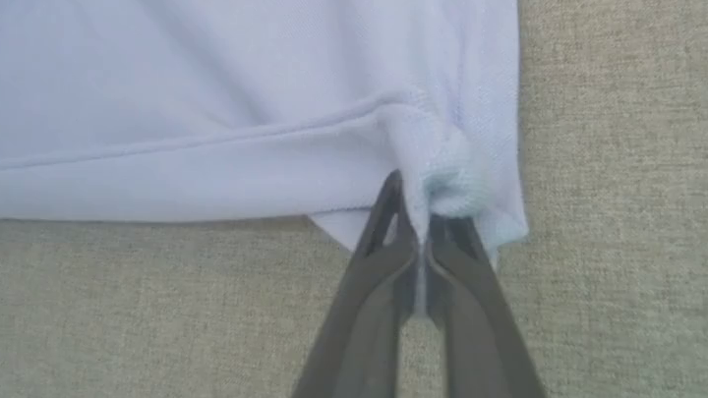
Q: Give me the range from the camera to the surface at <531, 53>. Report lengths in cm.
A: 14.8
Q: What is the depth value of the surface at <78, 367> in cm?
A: 21.3
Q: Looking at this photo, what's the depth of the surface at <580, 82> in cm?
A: 14.0
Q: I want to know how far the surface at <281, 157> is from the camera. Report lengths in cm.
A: 16.2
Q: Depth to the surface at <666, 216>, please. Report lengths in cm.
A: 12.3
